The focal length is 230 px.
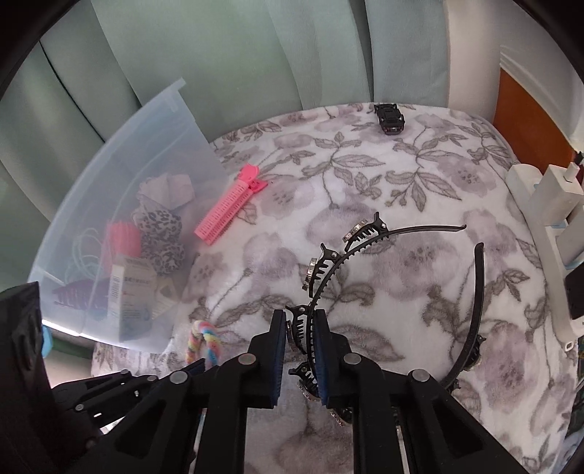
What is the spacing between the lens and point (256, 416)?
140 mm

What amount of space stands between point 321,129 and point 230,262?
0.754ft

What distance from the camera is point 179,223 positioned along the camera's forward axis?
22.2 centimetres

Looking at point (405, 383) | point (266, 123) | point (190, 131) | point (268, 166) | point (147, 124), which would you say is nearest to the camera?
point (405, 383)

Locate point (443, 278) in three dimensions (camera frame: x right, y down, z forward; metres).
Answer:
(0.114, 0.017, 0.145)

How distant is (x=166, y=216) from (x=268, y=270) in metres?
0.123

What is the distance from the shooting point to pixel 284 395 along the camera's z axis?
14.3 cm

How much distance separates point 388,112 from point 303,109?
0.457 feet

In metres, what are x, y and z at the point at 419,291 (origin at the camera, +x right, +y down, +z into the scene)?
(0.093, 0.026, 0.148)

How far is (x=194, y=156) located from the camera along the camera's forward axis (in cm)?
22.8

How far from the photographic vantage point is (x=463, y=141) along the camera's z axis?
0.200 meters

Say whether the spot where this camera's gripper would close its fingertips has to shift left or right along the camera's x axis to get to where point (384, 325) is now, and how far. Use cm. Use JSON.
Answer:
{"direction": "right", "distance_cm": 6.2}

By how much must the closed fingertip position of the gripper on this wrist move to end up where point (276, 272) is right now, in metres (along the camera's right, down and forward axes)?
(-0.019, -0.023, 0.069)

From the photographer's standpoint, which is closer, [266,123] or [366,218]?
[366,218]

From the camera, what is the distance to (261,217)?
23.7 centimetres

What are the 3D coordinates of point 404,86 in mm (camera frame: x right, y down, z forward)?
(162, -254, 233)

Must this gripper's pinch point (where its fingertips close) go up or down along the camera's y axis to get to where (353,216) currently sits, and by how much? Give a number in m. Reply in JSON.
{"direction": "up", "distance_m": 0.074}

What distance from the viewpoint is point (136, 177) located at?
6.04 inches

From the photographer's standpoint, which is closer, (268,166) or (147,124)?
(147,124)

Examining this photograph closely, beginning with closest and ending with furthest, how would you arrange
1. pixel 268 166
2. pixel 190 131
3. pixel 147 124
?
pixel 147 124, pixel 190 131, pixel 268 166

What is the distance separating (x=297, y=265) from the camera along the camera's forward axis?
0.194 m

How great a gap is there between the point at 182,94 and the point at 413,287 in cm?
41.1

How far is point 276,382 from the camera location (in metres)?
0.070

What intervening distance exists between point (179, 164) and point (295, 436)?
27.7 centimetres

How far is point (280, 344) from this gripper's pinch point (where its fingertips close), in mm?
39

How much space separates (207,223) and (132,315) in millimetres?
127

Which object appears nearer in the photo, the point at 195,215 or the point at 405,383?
the point at 405,383
